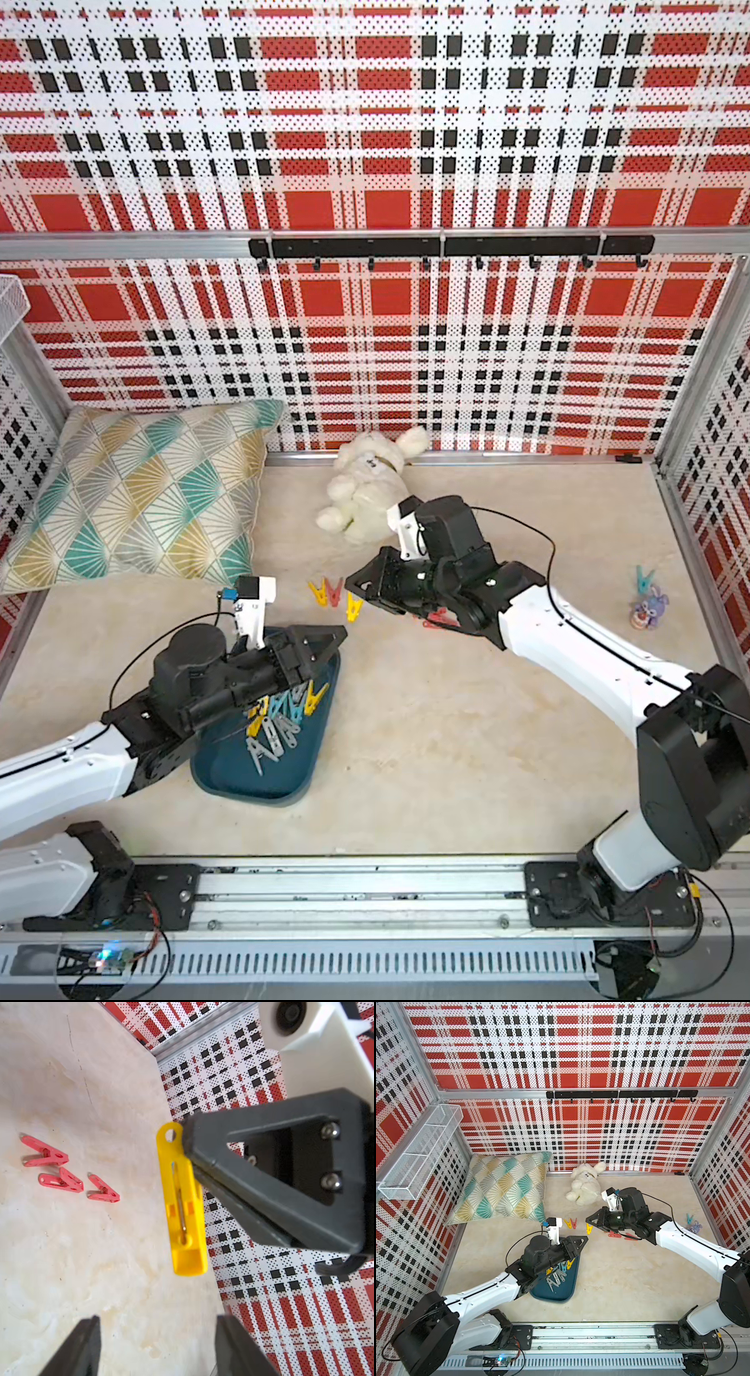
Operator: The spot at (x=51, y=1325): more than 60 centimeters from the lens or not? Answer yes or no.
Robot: No
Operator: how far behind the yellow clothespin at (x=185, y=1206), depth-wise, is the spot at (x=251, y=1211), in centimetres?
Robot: 2.0
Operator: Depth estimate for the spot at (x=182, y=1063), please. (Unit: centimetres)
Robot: 77.9
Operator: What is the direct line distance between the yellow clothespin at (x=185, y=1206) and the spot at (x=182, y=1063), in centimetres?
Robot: 76.8
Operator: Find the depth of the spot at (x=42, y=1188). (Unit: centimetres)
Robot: 27.1
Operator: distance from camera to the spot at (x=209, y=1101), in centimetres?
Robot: 75.3
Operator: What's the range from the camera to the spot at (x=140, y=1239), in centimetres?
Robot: 41.7
